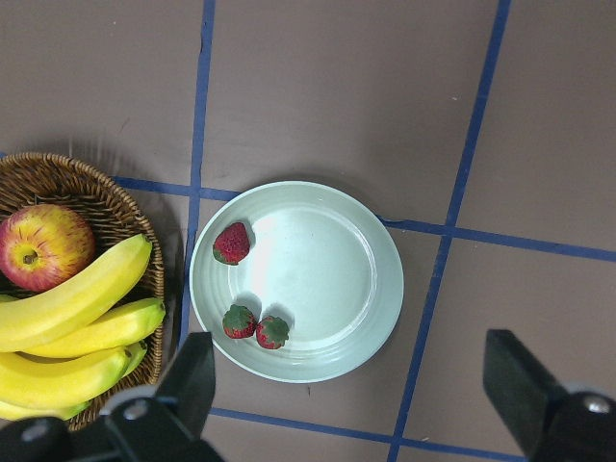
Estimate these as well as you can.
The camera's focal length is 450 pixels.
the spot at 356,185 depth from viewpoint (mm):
407
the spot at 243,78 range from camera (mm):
388
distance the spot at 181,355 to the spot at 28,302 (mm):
310
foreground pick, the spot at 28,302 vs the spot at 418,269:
spot at 28,302
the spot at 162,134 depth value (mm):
404
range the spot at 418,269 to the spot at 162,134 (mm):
266
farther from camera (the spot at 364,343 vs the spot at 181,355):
spot at 364,343
